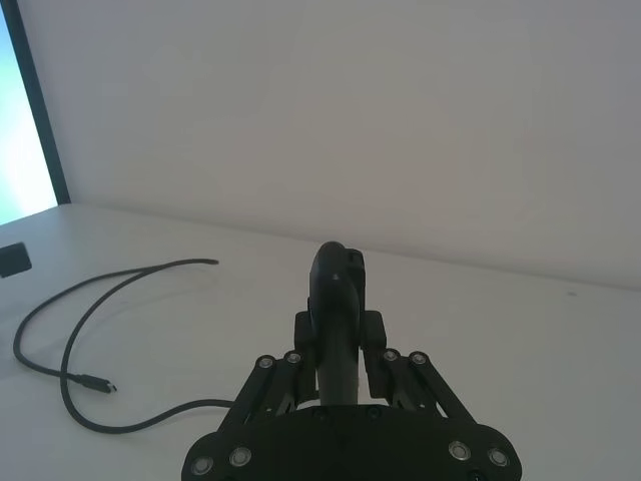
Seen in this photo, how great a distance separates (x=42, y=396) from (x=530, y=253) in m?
0.612

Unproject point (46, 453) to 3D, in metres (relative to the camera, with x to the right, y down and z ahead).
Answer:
(-0.210, 0.163, 0.298)

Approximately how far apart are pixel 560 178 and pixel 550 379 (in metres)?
0.276

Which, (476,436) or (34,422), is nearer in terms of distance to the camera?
(476,436)

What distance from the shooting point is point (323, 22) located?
1.721ft

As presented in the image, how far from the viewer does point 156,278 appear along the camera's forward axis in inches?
20.56

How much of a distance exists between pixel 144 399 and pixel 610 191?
59.5cm

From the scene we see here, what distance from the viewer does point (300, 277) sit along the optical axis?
0.538 meters

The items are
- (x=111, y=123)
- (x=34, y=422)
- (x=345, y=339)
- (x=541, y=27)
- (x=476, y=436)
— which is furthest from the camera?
(x=111, y=123)

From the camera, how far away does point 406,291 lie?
1.682 feet

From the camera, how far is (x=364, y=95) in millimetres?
550

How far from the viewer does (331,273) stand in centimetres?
14.8

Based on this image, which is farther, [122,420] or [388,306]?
[388,306]

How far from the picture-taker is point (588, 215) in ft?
1.740

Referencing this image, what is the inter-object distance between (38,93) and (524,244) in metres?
0.873

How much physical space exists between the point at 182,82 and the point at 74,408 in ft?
1.603

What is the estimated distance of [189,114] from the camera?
0.642 meters

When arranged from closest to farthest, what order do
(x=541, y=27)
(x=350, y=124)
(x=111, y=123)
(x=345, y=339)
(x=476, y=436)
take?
1. (x=476, y=436)
2. (x=345, y=339)
3. (x=541, y=27)
4. (x=350, y=124)
5. (x=111, y=123)

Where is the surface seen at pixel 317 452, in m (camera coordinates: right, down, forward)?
(-0.001, 0.054, 0.099)

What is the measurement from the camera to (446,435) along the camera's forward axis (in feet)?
0.339

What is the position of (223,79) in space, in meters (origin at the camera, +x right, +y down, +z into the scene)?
(-0.151, -0.246, 0.599)

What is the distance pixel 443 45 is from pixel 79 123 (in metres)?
0.644

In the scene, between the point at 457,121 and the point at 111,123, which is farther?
the point at 111,123
